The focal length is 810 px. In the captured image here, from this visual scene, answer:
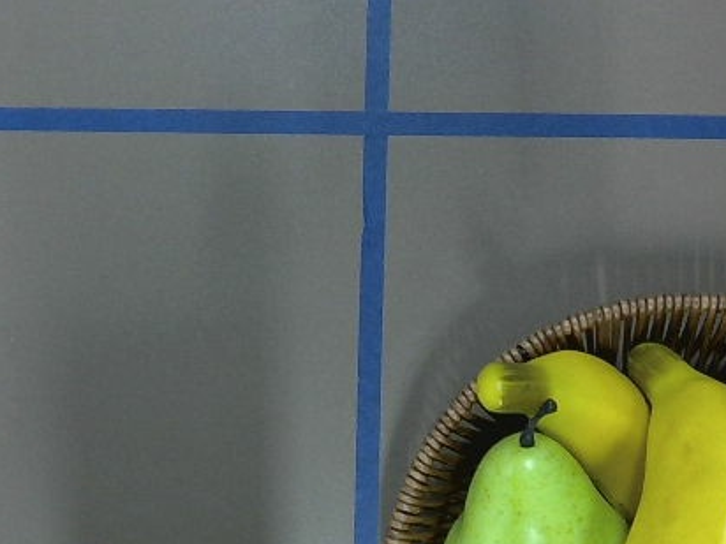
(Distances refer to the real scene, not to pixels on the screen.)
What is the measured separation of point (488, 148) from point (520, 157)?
1.4 centimetres

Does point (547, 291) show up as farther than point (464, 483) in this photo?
Yes

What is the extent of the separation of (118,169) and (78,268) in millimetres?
46

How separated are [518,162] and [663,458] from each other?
0.468 ft

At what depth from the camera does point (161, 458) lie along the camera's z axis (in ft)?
1.129

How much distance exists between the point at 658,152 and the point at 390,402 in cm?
15.5

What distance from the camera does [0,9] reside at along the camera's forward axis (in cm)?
35.5

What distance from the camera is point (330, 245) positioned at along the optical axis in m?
0.348

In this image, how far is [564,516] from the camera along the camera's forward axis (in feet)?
0.878

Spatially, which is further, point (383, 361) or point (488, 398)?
point (383, 361)

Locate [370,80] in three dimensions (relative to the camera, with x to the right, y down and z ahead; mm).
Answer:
(3, -82, 352)

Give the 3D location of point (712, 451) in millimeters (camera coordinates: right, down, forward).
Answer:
(106, 55, 247)

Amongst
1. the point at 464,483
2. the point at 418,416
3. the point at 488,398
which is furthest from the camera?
the point at 418,416

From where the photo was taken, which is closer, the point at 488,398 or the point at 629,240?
the point at 488,398

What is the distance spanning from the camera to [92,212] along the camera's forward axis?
350 millimetres

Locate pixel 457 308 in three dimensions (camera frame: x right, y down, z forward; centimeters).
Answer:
(4.0, 1.6, 34.6)

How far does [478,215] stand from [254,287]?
0.329 feet

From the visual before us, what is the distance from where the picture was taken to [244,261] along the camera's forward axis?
34.8cm

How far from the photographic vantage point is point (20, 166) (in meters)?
0.352

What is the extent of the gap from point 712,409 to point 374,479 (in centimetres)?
14.3

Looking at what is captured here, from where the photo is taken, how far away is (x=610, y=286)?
0.346 m

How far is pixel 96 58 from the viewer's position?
0.354 m

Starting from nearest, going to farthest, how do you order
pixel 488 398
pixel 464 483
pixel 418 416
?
pixel 488 398
pixel 464 483
pixel 418 416
